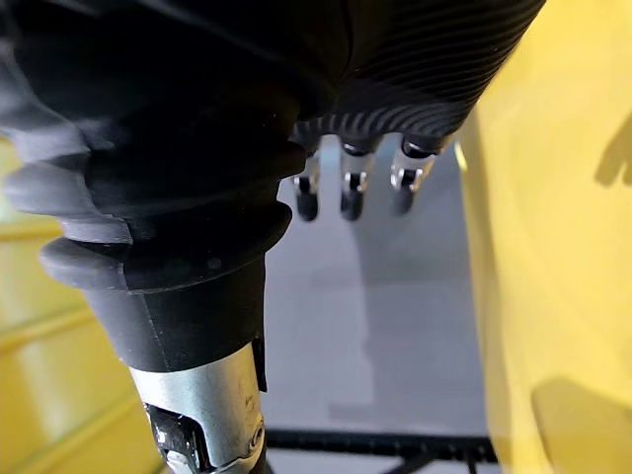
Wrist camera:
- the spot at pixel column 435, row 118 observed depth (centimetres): 10
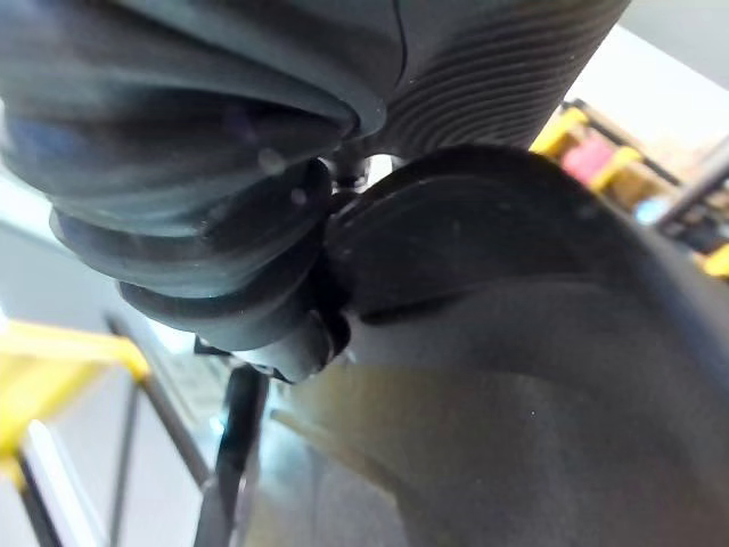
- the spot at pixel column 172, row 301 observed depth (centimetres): 7
